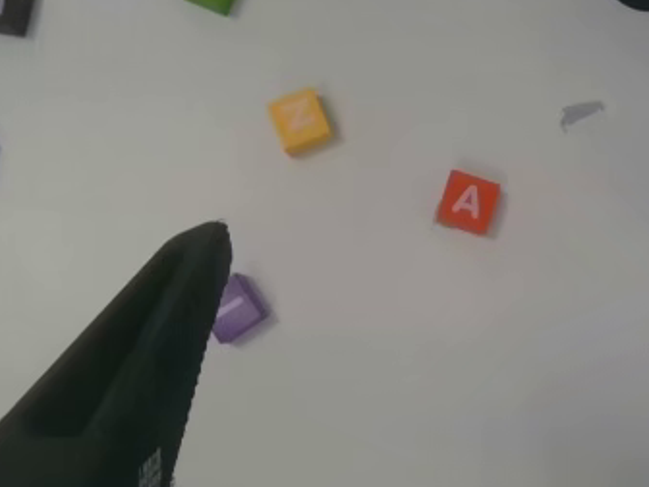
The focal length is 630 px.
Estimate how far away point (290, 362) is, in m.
0.363
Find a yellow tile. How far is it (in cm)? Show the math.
Pixel: (296, 113)
Opposite edges: (291, 96), (310, 148)
Apparent span = √((310 − 291)² + (148 − 96)²) = 55 px
True span ≈ 3.2 cm
Distance = focal length × true span ÷ apparent span = 630 × 3.2 ÷ 55 = 36.7 cm
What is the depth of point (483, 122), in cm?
37.5
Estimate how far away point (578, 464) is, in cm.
35.8
